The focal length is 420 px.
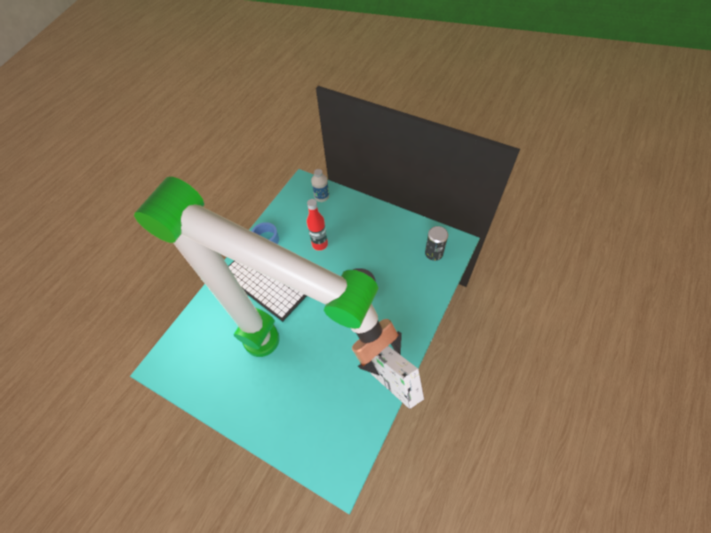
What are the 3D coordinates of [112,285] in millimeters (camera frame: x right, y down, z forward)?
(-1333, 105, 2308)

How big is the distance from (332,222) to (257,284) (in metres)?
0.369

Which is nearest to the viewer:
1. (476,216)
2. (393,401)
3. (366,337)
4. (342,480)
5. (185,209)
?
(185,209)

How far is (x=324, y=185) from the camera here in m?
1.572

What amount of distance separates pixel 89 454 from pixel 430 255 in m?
1.724

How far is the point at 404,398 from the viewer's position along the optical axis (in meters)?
0.972

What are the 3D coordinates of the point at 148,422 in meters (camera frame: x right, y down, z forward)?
(-0.942, 0.711, 1.919)

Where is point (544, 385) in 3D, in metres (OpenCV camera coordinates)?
(0.870, 0.546, 1.937)

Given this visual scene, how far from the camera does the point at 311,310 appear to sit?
1398 mm

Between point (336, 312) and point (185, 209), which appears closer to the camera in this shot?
point (185, 209)

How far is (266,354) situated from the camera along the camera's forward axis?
130.5 centimetres

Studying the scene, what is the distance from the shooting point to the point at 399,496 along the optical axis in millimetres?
1726

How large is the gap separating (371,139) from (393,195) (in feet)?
1.016

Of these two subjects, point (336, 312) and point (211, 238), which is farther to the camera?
point (336, 312)

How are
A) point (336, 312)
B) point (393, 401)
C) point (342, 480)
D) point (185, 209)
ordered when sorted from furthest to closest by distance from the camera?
point (393, 401)
point (342, 480)
point (336, 312)
point (185, 209)

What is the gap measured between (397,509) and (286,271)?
1339 millimetres

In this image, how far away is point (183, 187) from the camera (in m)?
0.791

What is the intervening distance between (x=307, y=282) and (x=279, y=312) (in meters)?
0.572

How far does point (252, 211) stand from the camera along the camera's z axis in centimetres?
254.2

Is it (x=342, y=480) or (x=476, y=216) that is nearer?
(x=342, y=480)

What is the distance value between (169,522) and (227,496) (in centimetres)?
24.5

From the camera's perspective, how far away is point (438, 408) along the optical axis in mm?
1902

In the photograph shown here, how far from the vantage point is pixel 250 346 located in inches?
50.24
